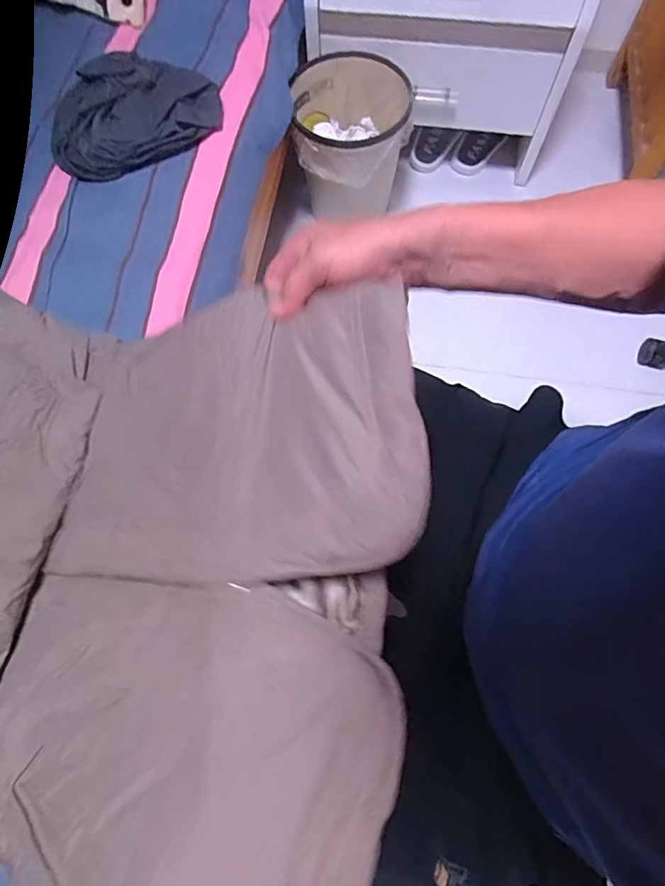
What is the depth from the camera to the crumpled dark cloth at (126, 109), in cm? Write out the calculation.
Edges: (53, 116), (222, 116)
Physical size parallel to the image plane ≈ 25.7 cm
Apparent size = 222 − 53 = 169 px
Focal length ≈ 500 px
Depth = focal length × physical size ÷ apparent size = 500 × 25.7 ÷ 169 = 76.0 cm
